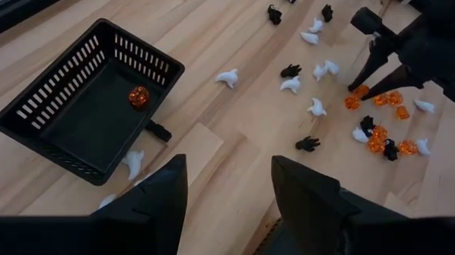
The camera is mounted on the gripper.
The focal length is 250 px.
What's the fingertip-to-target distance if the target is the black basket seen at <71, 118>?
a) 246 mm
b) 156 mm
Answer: a
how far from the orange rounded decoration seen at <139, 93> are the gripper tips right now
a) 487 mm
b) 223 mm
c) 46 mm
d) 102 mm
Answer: b
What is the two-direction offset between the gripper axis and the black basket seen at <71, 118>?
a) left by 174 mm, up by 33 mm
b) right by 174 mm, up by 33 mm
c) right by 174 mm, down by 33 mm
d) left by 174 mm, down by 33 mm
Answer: d
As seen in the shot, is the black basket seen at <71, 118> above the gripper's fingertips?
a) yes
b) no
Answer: a
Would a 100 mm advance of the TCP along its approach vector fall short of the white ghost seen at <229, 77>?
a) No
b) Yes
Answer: b
